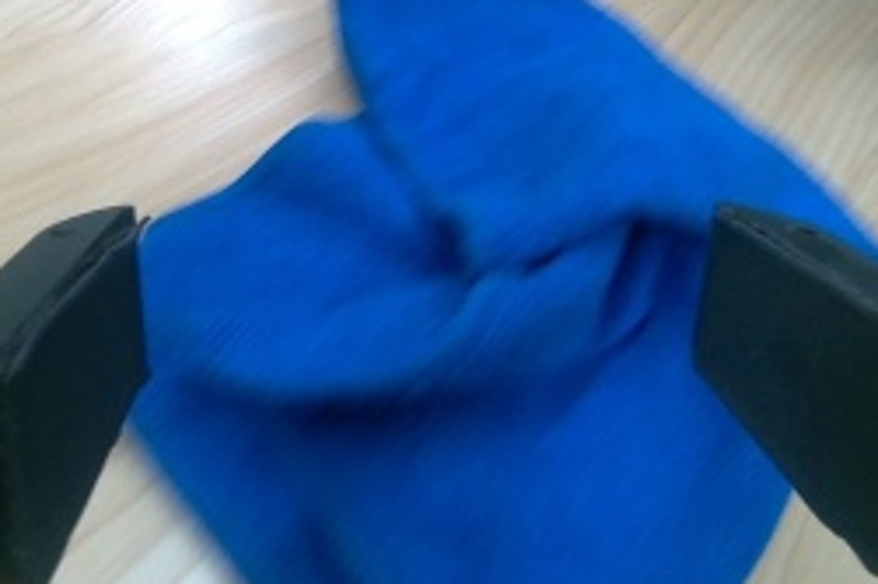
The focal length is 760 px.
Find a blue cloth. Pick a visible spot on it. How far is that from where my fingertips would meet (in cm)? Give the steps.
Where the fingertips would meet: pixel (405, 256), depth ≈ 11.4 cm
Blue cloth: pixel (449, 445), depth ≈ 16.2 cm
Forward = object depth - fingertip depth = 16.2 - 11.4 = 4.8 cm
Right of the fingertips ≈ 1.4 cm
Down from the fingertips ≈ 4.4 cm
Straight-line distance = sqrt(forward^2 + right^2 + down^2) = sqrt(4.8^2 + 1.4^2 + 4.4^2) = 6.7 cm
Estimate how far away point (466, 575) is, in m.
0.147
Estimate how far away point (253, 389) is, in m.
0.166
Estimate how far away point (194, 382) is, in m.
0.173
